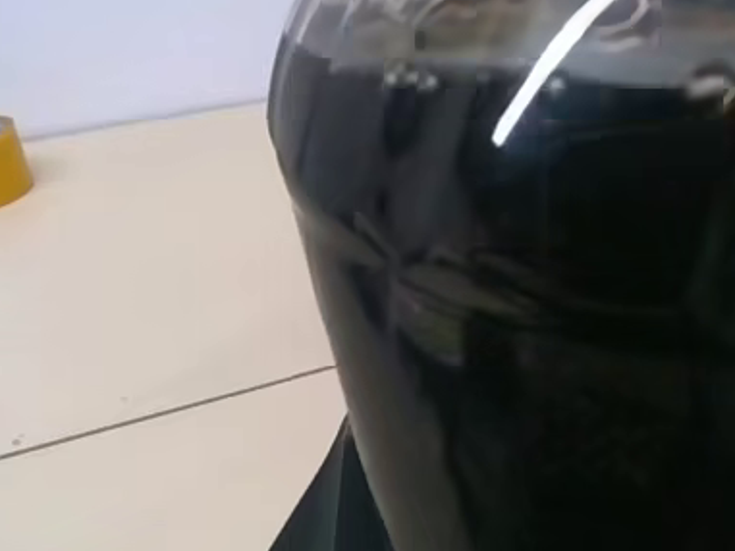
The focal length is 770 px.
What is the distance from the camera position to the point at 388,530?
6.5 centimetres

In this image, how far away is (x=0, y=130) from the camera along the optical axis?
19.71 inches

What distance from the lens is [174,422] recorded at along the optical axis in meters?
0.27

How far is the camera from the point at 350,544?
6.4cm

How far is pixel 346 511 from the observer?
67mm

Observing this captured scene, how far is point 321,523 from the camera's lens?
0.219 feet

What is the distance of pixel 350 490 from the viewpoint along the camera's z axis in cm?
6.9
